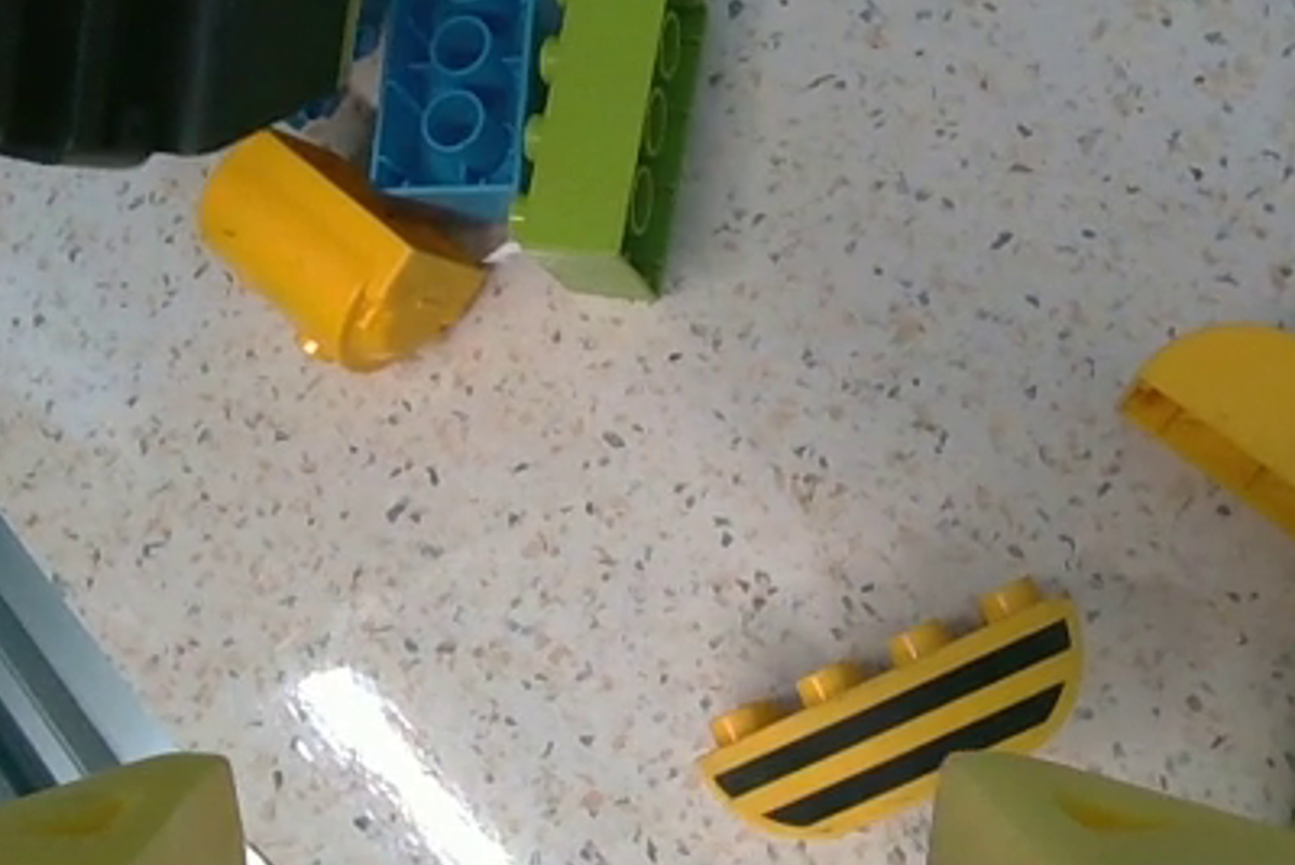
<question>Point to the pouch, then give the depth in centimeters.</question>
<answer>I don't see any pouch in this image.</answer>
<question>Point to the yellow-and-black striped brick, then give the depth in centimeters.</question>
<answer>(901, 711), 19cm</answer>
